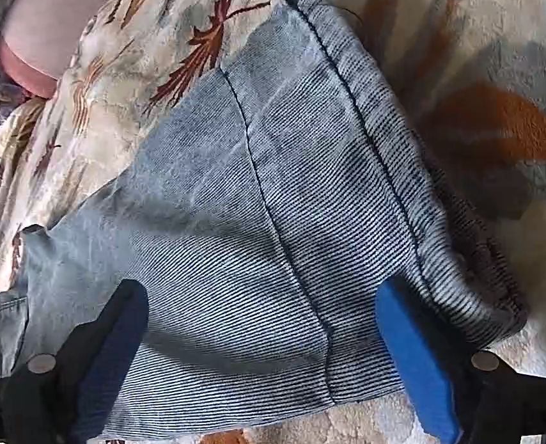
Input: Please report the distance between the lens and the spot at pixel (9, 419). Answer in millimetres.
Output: about 56 millimetres
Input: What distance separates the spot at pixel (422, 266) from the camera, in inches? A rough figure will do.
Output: about 4 inches
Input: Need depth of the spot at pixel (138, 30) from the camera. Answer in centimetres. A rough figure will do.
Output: about 37 centimetres
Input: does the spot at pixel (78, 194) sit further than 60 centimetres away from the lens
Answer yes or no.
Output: no
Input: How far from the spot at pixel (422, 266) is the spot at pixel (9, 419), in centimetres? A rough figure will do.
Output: about 10 centimetres
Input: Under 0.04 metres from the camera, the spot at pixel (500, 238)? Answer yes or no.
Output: no
